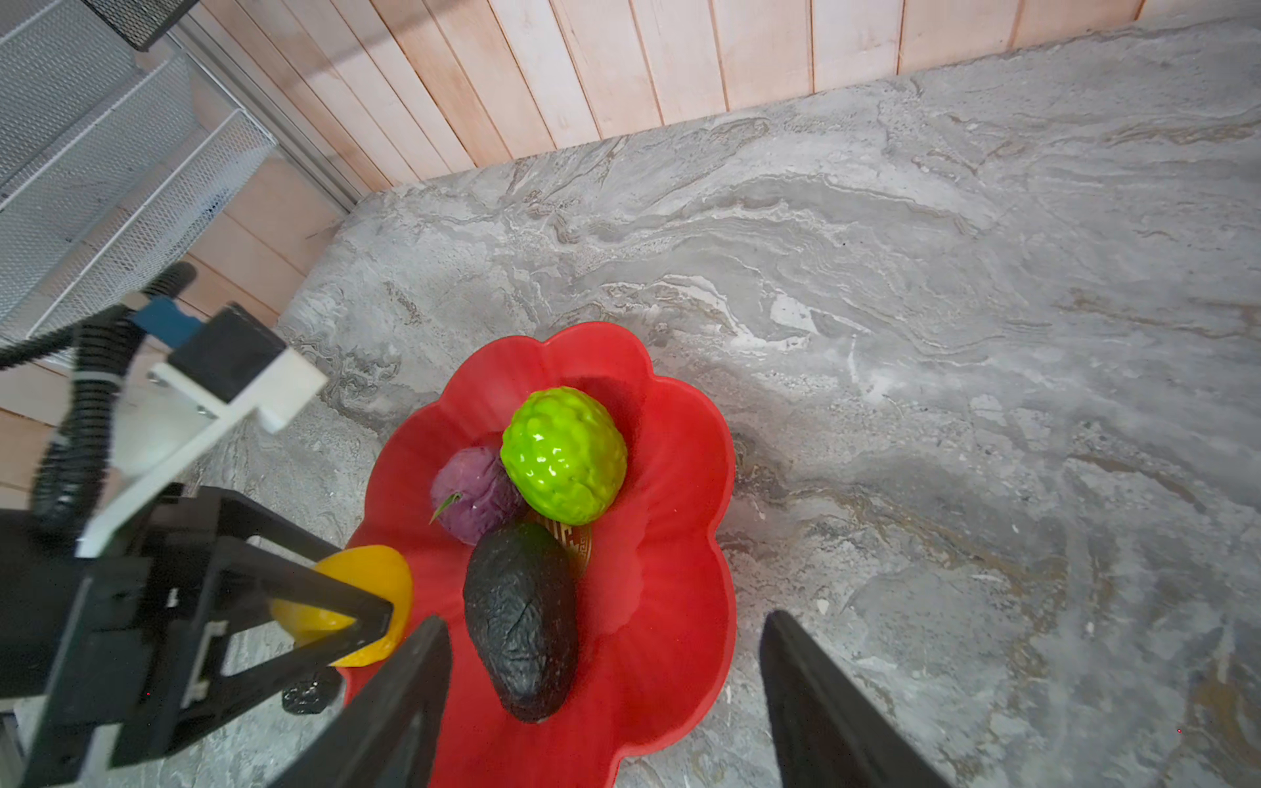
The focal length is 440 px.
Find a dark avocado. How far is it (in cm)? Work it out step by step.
Position in the image: (519, 584)
Edges: (468, 626), (576, 618)
Span in pixels = sqrt((576 - 468)^2 + (626 - 618)^2) = 108 px
True span: about 5.4 cm
Distance = focal length * true span / span in pixels = 440 * 5.4 / 108 = 22.0 cm
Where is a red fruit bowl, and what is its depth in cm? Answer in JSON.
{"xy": [654, 586], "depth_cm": 23.5}
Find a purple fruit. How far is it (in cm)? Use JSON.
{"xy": [475, 496], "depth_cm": 26.0}
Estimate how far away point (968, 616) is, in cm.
18.4
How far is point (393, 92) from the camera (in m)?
0.559
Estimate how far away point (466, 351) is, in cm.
41.1
